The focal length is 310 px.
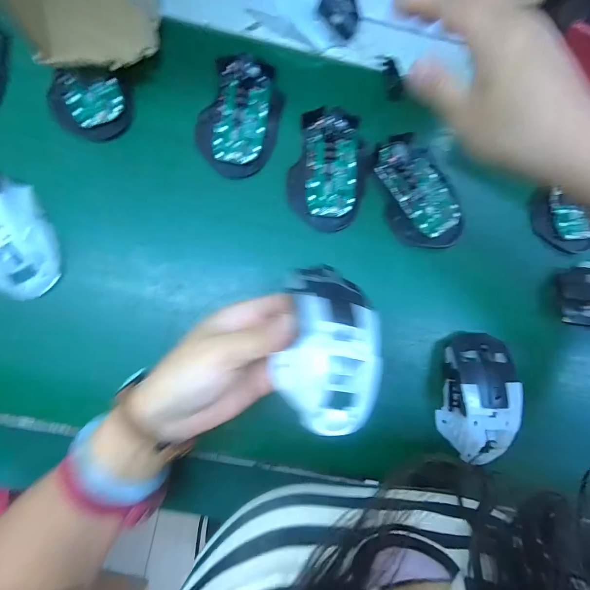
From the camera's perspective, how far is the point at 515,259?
33.1cm

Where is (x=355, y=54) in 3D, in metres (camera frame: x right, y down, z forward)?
(0.062, -0.250, 0.323)

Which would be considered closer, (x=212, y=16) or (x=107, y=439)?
(x=107, y=439)

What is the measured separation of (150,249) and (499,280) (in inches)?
14.36

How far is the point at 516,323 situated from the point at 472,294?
6.1 centimetres

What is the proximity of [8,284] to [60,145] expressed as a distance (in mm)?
134

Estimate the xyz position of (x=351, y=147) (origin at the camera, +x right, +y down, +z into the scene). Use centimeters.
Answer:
(5.6, -14.4, 30.5)

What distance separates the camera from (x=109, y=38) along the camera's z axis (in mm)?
281

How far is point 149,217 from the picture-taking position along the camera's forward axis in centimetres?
30.0

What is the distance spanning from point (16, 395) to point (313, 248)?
16.37 inches

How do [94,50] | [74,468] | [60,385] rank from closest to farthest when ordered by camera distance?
[74,468] → [94,50] → [60,385]

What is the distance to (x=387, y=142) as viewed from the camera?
30.6cm

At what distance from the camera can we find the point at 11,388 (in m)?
0.386

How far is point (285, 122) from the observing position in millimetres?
310

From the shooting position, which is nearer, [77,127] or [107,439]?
[107,439]

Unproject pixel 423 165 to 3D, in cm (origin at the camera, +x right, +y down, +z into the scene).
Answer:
(12.7, -12.8, 30.8)

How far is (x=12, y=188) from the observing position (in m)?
0.269

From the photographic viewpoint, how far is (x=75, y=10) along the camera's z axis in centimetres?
27.2

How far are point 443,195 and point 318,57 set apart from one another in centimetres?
19.4

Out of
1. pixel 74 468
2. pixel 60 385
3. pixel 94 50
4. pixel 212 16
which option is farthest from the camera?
pixel 60 385

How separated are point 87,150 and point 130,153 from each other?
3.6 cm

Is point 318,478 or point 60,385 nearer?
point 318,478

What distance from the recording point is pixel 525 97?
0.167m
